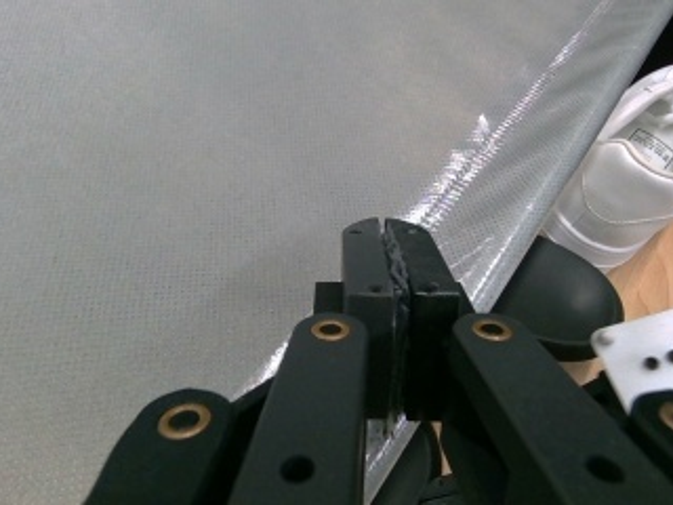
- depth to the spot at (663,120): 36.0 cm
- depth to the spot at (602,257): 33.2 cm
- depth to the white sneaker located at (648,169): 28.4 cm
